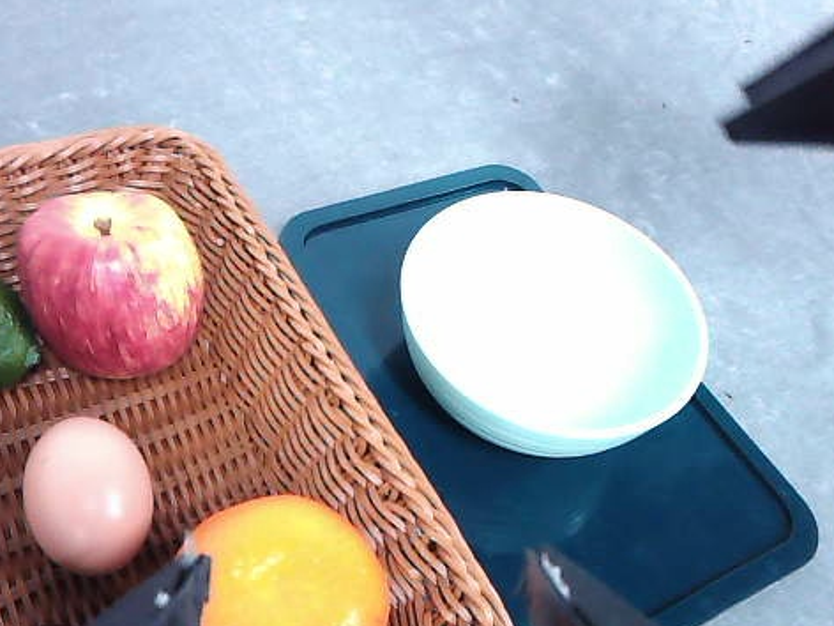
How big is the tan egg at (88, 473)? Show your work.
True size ≈ 5.7 cm
Edge pixels: (88, 418), (88, 573)
Apparent size = 573 − 418 = 155 px
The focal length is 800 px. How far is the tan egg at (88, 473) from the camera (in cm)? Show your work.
Depth = focal length × true size / apparent size = 800 × 5.7 / 155 = 29.4 cm
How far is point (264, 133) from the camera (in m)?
0.479
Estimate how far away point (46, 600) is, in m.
0.298
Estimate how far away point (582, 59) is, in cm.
57.8
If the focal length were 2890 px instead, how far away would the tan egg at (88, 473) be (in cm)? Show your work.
Depth = focal length × true size / apparent size = 2890 × 5.7 / 155 = 106.3 cm
